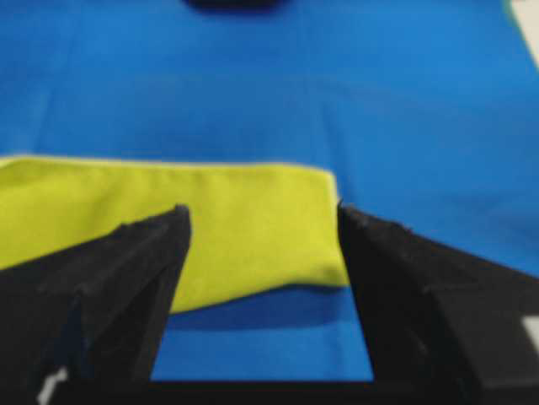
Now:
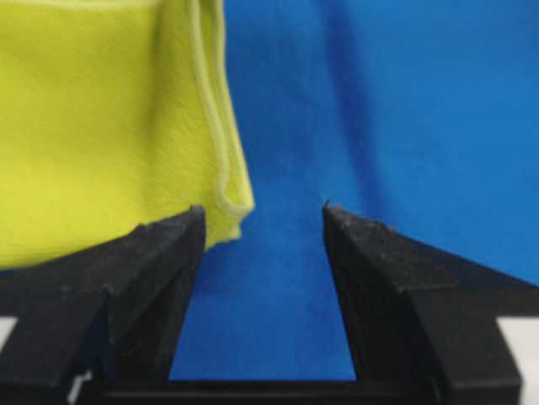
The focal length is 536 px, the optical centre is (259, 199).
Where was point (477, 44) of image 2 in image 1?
[437, 222]
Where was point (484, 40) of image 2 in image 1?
[442, 220]
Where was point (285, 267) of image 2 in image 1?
[304, 345]
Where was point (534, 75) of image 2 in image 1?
[474, 244]
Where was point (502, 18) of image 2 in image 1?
[454, 208]
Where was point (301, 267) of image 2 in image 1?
[316, 347]
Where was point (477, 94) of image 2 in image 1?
hidden
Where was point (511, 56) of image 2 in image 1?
[459, 231]
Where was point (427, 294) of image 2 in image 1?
on the gripper
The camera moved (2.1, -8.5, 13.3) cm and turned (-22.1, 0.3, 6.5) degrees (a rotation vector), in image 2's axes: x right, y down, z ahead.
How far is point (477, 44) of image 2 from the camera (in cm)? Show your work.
In image 1: (437, 222)
Lens distortion: small
Corrected for the turn = (437, 222) rotated by (22.1, -0.3, -6.5) degrees = (435, -14)
Shift in y = -14 − 44 = -58 px
Pixels from centre = -14 − 199 = -213 px
Depth = (focal length × move down − pixels from centre × move ahead) / shift = (536 × (-8.5) − (-213) × 13.3) / (-58) = (-4556 − (-2832.9)) / (-58) = -1723.1 / (-58) = 29.7 cm
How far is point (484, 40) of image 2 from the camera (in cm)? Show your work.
In image 1: (442, 220)
Lens distortion: small
Corrected for the turn = (442, 220) rotated by (22.1, -0.3, -6.5) degrees = (441, -17)
Shift in y = -17 − 40 = -57 px
Pixels from centre = -17 − 199 = -216 px
Depth = (focal length × move down − pixels from centre × move ahead) / shift = (536 × (-8.5) − (-216) × 13.3) / (-57) = (-4556 − (-2872.8)) / (-57) = -1683.2 / (-57) = 29.5 cm
